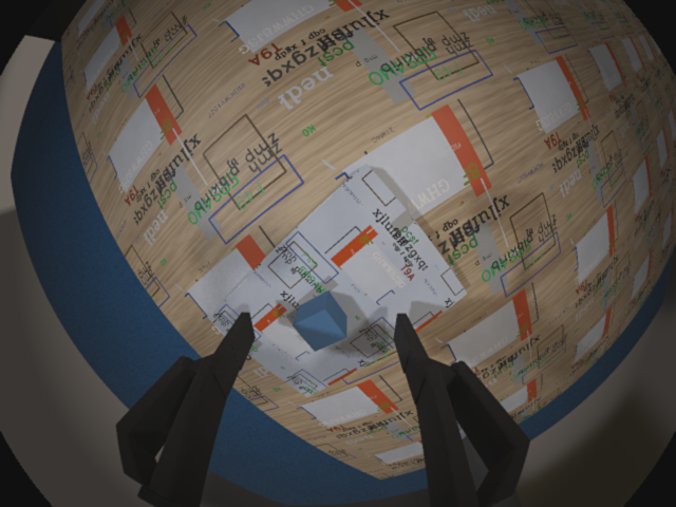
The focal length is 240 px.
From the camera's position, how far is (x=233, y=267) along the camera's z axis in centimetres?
18.5

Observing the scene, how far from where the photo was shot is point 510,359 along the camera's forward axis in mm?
209

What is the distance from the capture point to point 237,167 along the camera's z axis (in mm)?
159

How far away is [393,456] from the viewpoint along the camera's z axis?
0.28 metres

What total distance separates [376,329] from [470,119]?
0.18m

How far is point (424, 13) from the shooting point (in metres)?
0.11

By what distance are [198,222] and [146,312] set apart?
190.2 cm

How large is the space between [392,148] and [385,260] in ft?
0.26

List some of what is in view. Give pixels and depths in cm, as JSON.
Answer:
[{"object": "block", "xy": [321, 321], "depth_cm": 14.2}, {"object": "book", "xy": [358, 274], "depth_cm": 15.9}]

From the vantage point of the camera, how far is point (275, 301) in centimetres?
16.9

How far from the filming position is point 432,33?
117 millimetres

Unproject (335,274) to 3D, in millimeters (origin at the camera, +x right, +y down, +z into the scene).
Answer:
(-2, 14, 160)

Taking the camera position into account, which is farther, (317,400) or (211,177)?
(317,400)

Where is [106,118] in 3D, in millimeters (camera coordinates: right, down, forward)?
(-257, -149, 140)

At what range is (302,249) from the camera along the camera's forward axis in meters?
0.15

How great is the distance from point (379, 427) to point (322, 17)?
1.426ft

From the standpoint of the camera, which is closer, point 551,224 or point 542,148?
point 542,148
